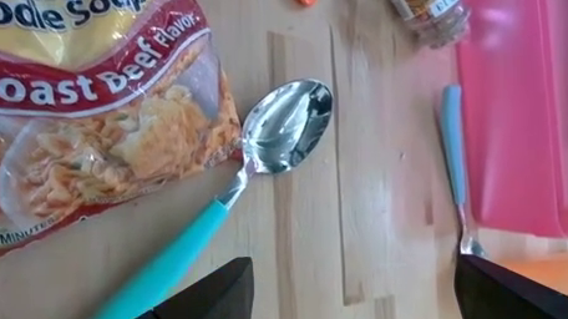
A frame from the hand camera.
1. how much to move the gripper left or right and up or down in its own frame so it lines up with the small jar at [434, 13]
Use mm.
58 millimeters to the right; 82 millimeters up
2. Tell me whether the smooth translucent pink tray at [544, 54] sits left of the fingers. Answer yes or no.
no
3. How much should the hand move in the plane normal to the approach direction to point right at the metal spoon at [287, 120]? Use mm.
30 millimeters to the left; 26 millimeters up
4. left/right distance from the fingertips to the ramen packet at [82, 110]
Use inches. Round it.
3 inches to the left
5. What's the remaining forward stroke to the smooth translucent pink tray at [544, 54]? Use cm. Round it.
19 centimeters
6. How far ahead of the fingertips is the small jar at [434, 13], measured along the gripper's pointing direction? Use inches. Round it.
7 inches
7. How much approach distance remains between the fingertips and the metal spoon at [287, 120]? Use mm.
110 millimeters
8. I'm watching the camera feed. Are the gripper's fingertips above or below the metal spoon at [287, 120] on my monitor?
below
